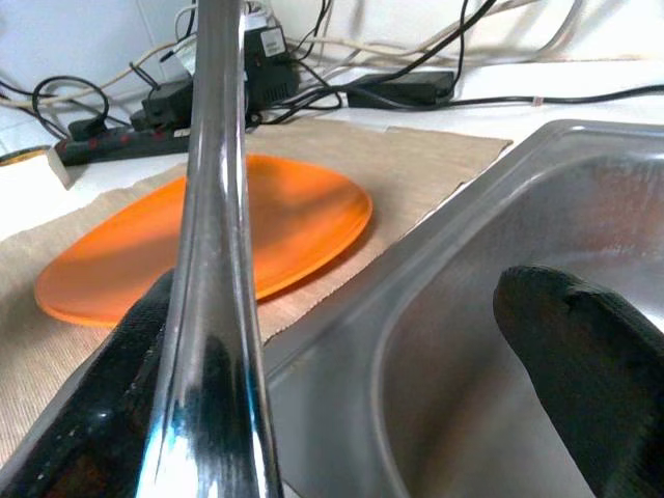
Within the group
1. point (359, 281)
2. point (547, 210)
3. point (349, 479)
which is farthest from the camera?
point (547, 210)

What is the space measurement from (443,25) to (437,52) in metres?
0.055

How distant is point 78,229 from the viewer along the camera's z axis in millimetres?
386

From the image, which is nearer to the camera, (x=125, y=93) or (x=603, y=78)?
(x=603, y=78)

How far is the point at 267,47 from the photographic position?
0.637m

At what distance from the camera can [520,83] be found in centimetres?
46.2

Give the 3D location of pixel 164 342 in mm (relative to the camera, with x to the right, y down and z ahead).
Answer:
(-25, 15, 61)

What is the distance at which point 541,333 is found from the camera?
0.270 feet

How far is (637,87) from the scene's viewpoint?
397 mm

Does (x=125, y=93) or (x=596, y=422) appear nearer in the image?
(x=596, y=422)

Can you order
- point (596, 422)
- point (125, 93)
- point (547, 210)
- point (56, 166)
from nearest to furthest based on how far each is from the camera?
point (596, 422) < point (547, 210) < point (56, 166) < point (125, 93)

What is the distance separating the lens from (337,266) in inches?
10.29

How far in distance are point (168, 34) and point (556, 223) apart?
724 mm

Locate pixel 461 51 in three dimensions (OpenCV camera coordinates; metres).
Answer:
(0.146, -0.216, 0.468)

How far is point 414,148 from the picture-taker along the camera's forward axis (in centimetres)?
40.6

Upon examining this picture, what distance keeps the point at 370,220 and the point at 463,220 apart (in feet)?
0.211

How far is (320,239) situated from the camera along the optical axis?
0.273 meters

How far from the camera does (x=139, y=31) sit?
717mm

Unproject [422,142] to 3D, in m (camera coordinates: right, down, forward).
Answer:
(0.091, -0.100, 0.415)

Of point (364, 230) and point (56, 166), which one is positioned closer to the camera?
point (364, 230)

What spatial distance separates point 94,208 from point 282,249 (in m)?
0.269

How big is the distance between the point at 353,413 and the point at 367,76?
1.673 ft

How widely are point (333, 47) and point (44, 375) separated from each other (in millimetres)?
576
